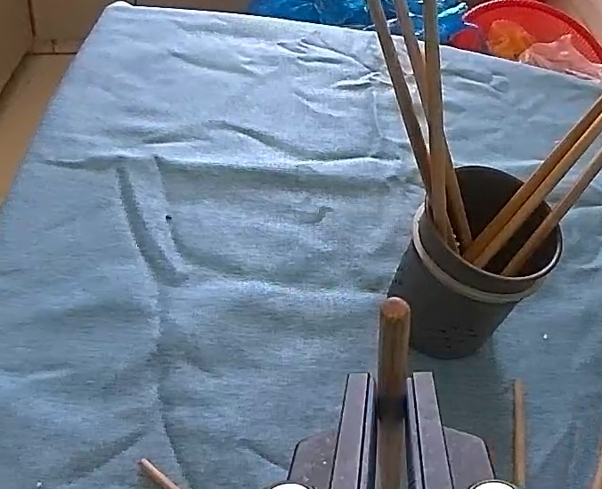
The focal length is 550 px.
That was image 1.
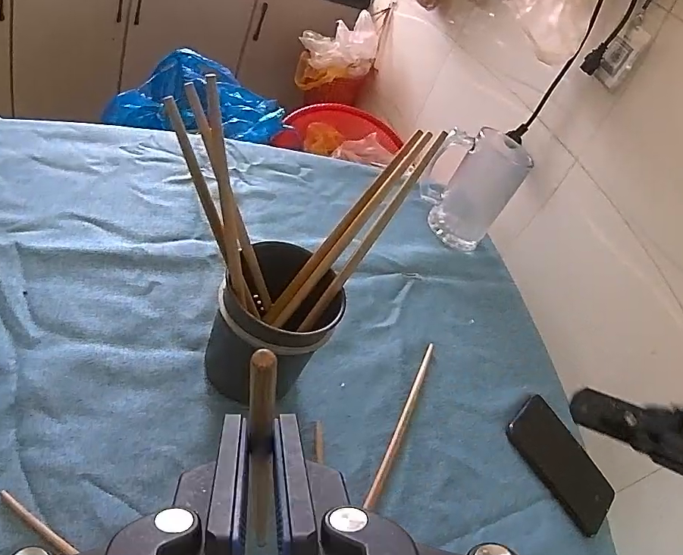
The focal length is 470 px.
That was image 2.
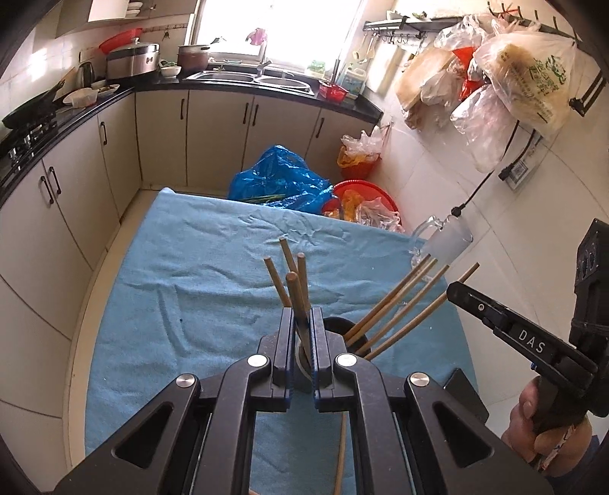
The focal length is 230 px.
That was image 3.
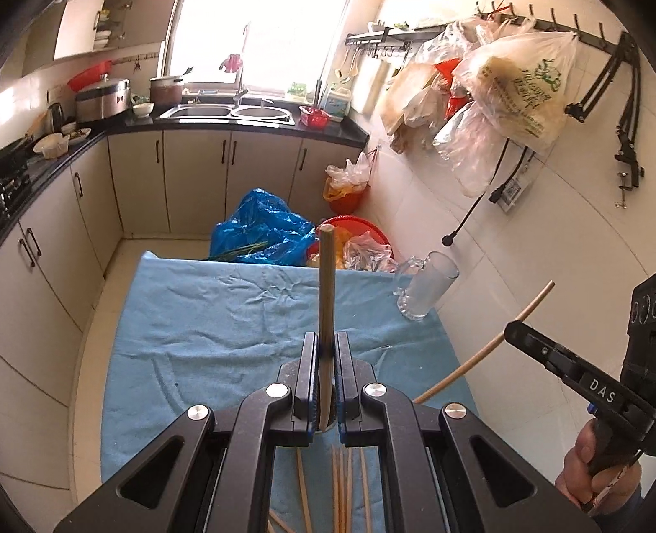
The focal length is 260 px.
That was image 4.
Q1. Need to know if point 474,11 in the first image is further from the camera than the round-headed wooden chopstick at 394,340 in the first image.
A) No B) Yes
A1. B)

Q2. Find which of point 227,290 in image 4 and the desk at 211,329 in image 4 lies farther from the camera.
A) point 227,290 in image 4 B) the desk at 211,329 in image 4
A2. A)

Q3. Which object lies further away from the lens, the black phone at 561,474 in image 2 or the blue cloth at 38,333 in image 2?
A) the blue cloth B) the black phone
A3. B)

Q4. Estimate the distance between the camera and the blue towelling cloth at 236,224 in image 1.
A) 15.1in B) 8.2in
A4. A)

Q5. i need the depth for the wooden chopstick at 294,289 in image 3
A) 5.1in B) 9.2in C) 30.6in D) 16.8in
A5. A)

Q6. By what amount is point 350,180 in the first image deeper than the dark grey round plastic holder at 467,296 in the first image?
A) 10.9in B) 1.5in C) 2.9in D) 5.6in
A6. D)

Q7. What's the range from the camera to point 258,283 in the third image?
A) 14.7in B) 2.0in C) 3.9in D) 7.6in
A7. A)

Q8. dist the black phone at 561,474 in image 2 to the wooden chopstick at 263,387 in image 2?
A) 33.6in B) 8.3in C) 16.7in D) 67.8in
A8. C)

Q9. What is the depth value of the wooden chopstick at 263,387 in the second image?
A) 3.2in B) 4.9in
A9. B)

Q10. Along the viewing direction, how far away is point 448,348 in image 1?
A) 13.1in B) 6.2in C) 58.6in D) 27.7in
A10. A)

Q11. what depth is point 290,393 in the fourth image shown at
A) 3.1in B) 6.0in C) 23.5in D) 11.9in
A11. A)

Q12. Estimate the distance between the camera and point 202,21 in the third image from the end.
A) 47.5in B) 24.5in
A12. A)

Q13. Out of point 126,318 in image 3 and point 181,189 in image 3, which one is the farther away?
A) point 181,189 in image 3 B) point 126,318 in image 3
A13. A)

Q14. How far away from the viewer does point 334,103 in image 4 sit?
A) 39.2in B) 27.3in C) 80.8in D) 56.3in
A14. D)

